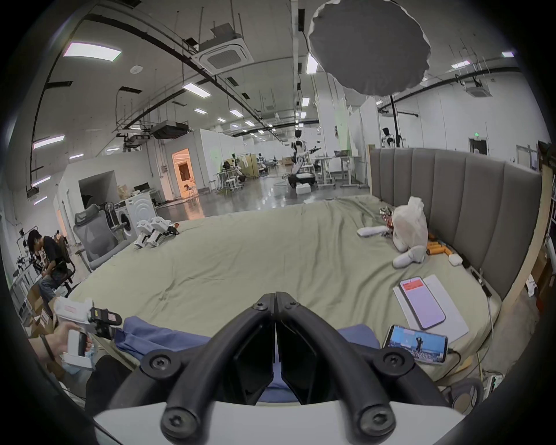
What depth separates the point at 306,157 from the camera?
4140 mm

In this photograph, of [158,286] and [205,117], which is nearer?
[158,286]

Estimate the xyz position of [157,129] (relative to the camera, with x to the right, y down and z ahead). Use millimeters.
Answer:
(-4884, -3776, 4781)

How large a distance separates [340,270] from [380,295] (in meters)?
0.15

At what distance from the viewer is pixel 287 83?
220.97 inches

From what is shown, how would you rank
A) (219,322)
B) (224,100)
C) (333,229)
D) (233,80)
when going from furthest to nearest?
(224,100), (233,80), (333,229), (219,322)

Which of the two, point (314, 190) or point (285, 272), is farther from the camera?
point (314, 190)

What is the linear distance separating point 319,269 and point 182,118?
8.44 m

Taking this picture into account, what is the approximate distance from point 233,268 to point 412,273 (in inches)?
23.65

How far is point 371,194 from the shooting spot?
3.597 feet

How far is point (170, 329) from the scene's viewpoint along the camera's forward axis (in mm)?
322

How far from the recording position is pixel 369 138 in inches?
98.94

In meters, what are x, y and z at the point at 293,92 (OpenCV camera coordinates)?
(0.693, -6.073, 6.102)

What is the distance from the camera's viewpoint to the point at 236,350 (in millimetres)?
55

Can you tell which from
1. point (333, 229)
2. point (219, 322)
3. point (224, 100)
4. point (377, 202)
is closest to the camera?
point (219, 322)

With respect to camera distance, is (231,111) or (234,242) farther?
(231,111)

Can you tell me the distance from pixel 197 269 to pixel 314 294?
1.518ft

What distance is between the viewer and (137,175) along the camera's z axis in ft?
17.69

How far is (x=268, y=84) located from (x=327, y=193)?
6.36 meters

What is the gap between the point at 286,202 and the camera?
10.616ft

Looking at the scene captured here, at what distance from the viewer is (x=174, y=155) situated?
638.0cm

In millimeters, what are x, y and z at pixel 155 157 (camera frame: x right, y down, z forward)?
(-5585, -2981, 5717)

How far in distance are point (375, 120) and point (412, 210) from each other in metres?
2.56
